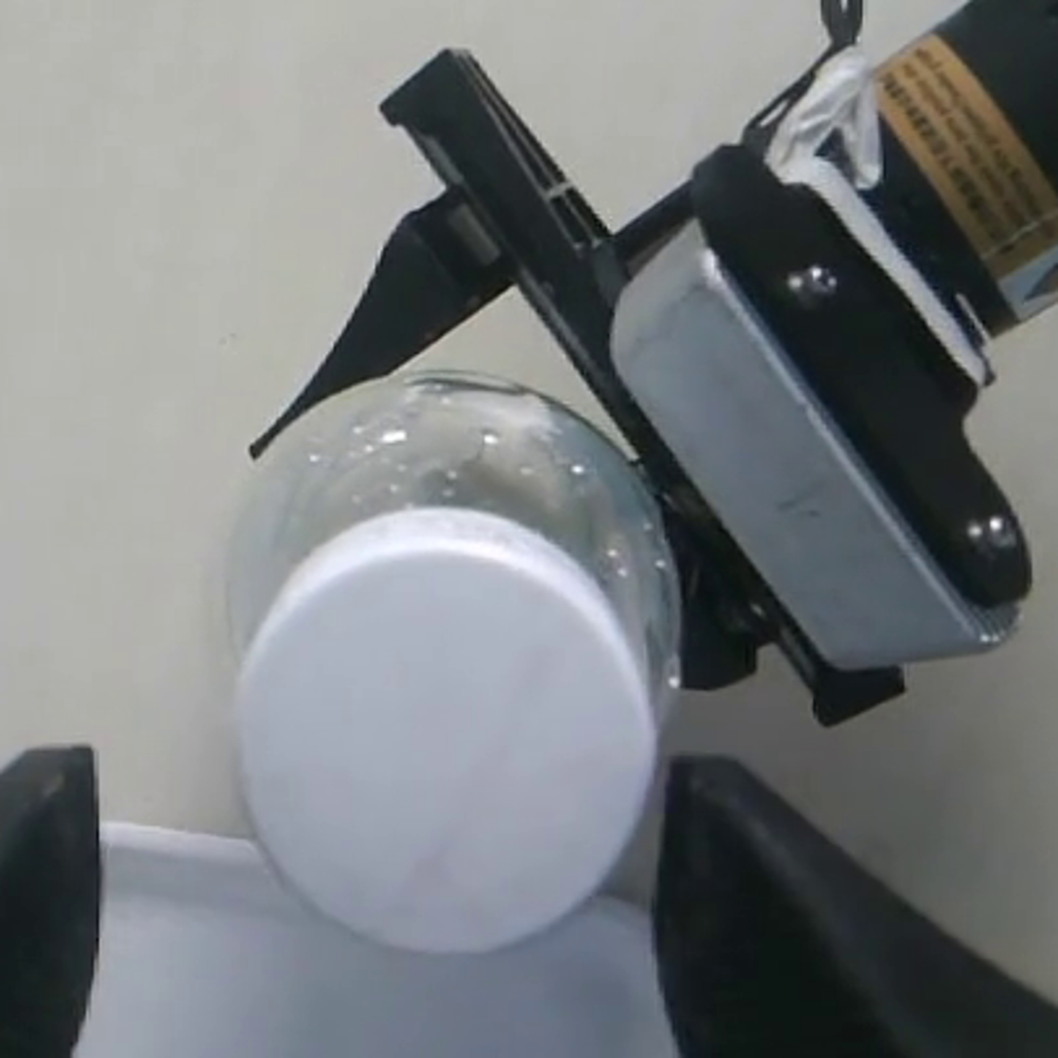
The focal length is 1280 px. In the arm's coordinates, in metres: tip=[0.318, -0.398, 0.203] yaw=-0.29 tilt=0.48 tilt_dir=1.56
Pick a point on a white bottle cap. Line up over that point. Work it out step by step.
White bottle cap: pixel (441, 728)
Going straight down, the gripper lands at: (403, 838)
Gap right in the image ≈ 0.004 m
Gap up in the image ≈ 0.011 m
Image right, in the arm's axes = (cos(yaw), sin(yaw)) = (cos(-0.29), sin(-0.29)) = (0.958, -0.286)
Image up, in the arm's axes = (-sin(yaw), cos(yaw)) = (0.286, 0.958)
Move = gap right * image right + gap up * image up = 0.004 * (0.958, -0.286) + 0.011 * (0.286, 0.958) = (0.007, 0.009) m
Goal = tip + move = (0.318, -0.398) + (0.007, 0.009) = (0.325, -0.389) m
Length of the move = sqrt(0.007^2 + 0.009^2) = 0.011 m
Already lined up (within 0.02 m)? 0.011 < 0.02, so yes
